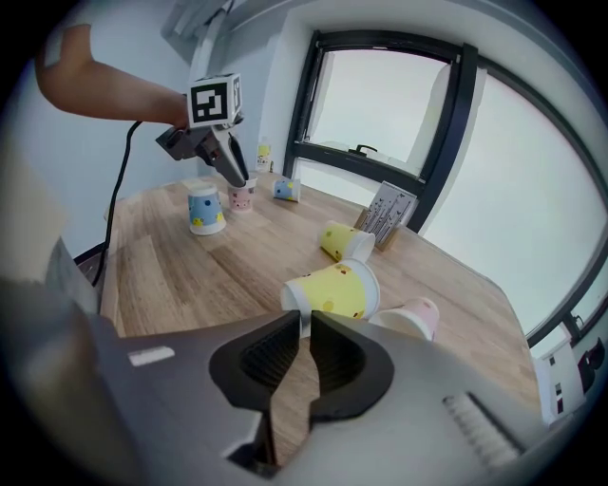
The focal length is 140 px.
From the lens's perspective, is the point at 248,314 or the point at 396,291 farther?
the point at 396,291

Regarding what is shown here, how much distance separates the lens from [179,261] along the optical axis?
0.576 feet

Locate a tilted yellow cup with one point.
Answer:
(336,289)

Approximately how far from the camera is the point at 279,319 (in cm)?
8.8

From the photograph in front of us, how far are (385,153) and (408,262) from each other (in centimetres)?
71.1

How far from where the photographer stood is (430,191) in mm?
545

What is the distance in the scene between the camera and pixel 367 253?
239mm

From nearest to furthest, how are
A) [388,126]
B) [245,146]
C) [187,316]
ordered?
[187,316], [388,126], [245,146]

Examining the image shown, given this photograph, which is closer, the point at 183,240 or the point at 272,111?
the point at 183,240

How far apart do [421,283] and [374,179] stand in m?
0.66

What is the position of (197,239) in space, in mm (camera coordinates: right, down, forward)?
(-200, 0, 222)

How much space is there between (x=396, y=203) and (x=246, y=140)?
92.9 centimetres

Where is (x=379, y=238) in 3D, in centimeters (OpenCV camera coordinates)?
(17.3, -0.3, 32.2)

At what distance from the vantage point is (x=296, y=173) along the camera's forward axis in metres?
1.04

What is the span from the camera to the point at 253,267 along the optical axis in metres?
0.20

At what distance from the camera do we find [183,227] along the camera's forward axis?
0.24 meters

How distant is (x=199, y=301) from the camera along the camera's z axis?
5.53 inches

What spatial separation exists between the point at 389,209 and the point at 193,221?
0.41 metres
